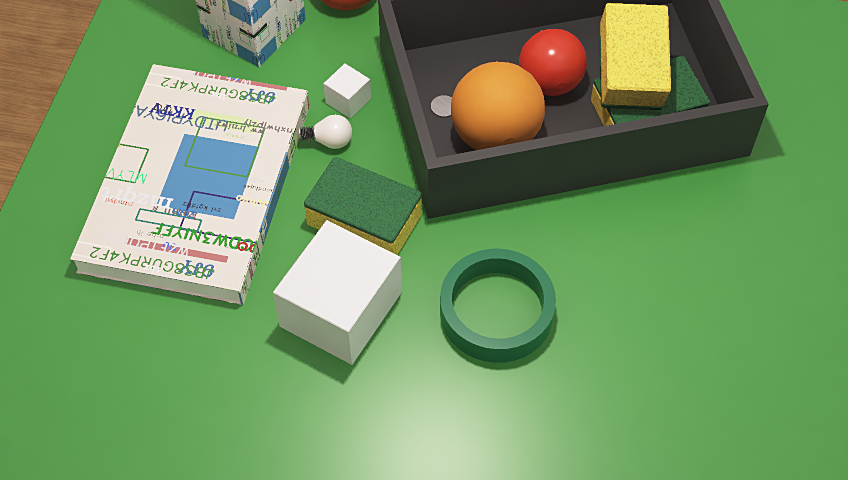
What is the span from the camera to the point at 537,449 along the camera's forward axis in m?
1.005

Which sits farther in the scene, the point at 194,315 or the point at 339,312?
the point at 194,315

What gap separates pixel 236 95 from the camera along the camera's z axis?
3.826 ft

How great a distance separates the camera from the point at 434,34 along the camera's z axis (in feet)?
3.972

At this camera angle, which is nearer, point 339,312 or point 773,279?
point 339,312

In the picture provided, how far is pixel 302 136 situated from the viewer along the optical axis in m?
1.149

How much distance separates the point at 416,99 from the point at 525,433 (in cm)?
30.0

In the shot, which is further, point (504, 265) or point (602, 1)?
point (602, 1)

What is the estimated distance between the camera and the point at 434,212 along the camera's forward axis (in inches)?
43.91

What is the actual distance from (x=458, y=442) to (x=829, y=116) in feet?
1.559

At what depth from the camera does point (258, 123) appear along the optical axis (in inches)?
45.23

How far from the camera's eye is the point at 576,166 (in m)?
1.106

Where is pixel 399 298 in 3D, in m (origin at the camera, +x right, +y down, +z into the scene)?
(-0.021, 0.049, 1.079)

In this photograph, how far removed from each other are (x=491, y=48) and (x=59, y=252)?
1.452 ft

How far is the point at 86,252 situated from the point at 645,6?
0.531 m

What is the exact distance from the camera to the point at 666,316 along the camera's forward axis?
3.507ft

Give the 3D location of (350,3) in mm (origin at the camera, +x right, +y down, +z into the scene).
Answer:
(-70, -226, 1220)
